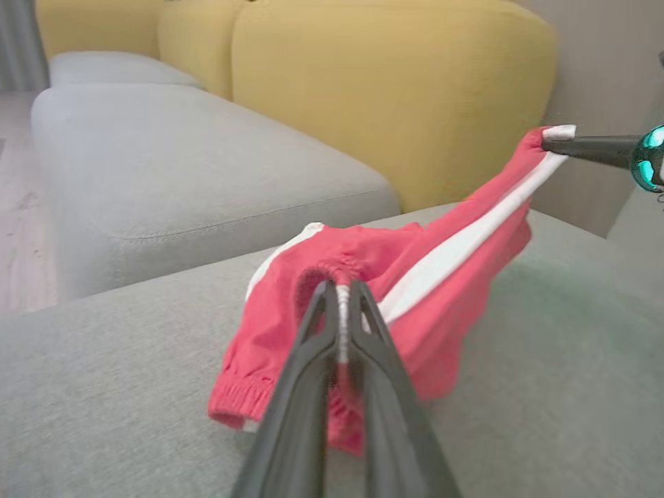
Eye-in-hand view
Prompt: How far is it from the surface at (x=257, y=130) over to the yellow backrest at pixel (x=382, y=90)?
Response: 29.2 cm.

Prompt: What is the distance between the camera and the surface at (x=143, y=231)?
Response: 43.0 cm.

